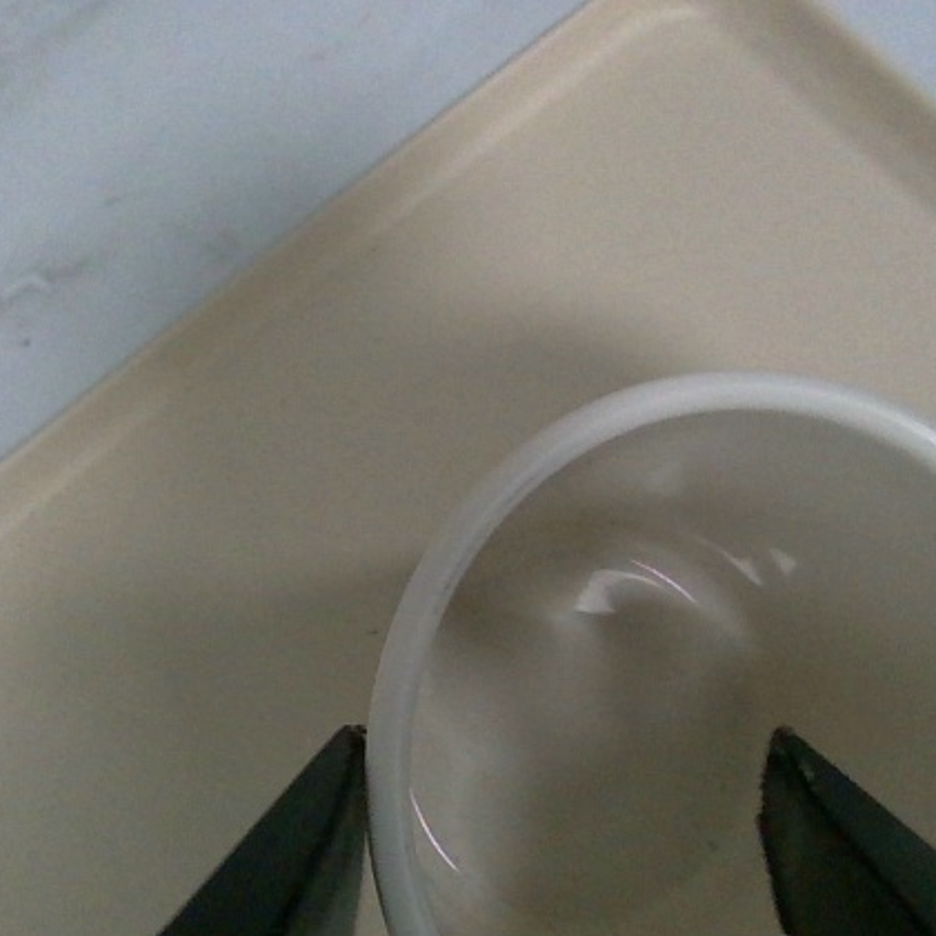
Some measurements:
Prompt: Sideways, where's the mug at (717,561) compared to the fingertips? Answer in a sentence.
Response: The left/right displacement of the mug at (717,561) relative to the tool tip is 39 mm to the right.

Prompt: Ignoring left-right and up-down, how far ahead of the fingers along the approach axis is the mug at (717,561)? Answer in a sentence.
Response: Along the tool axis, the mug at (717,561) sits beyond the tool tip by 69 mm.

